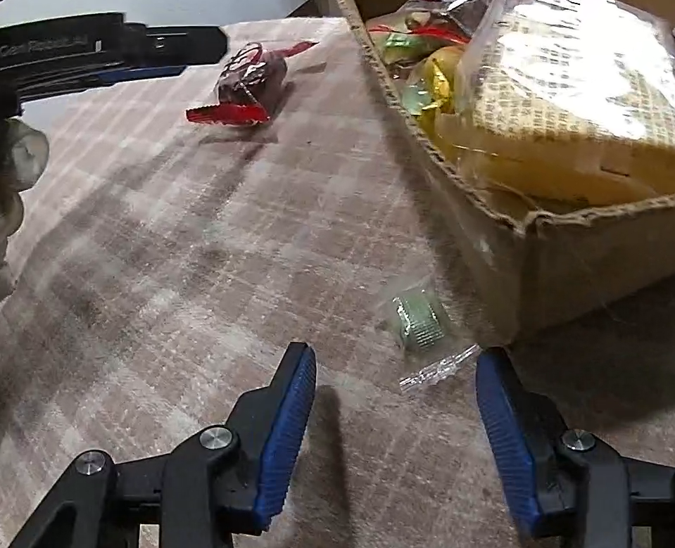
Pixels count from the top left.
Is the small sachet at x=419, y=326 or the cardboard box at x=657, y=252 the nearer one?
cardboard box

Between pixel x=656, y=317 and pixel x=22, y=181, which is further from where the shot was taken?
pixel x=22, y=181

Tell me how much more distant pixel x=662, y=383 is than pixel x=598, y=224. Report lengths in centimeters.
3.1

Depth estimate for pixel x=124, y=208, please. Report lengths in centimeters.
22.6

In this picture, how far from the camera is the tablecloth at x=178, y=252, in centimeters?
19.0

